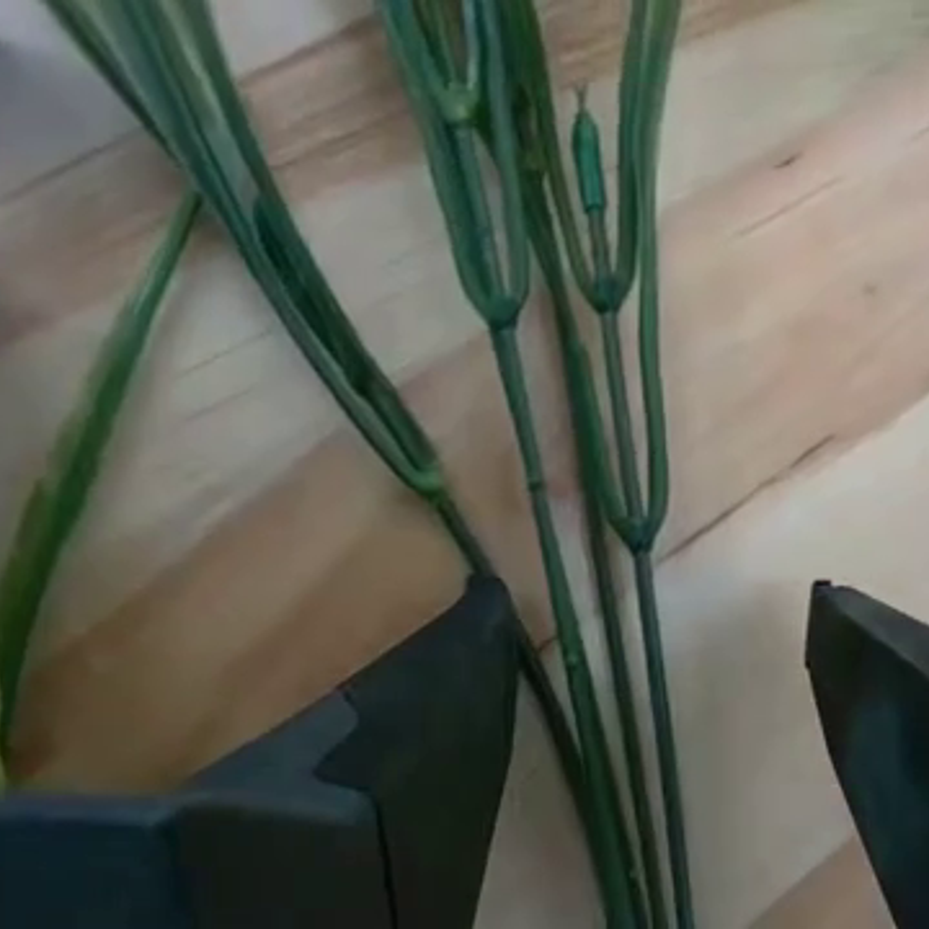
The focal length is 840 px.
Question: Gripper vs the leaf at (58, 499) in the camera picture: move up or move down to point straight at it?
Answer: up

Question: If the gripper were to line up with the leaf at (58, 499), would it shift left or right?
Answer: left

